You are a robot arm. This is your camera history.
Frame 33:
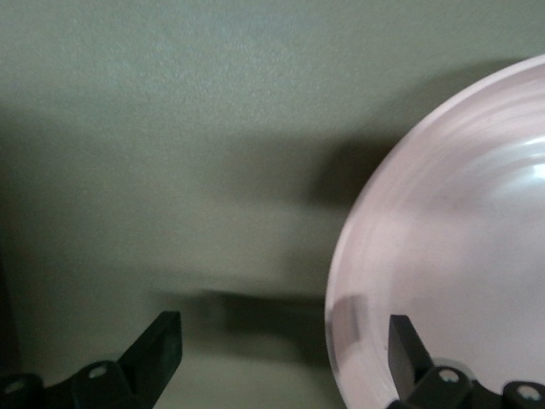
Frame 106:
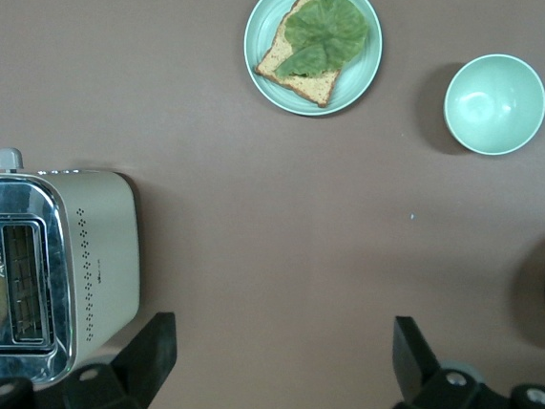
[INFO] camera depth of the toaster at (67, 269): 42cm
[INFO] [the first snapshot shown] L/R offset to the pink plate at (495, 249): right by 9cm
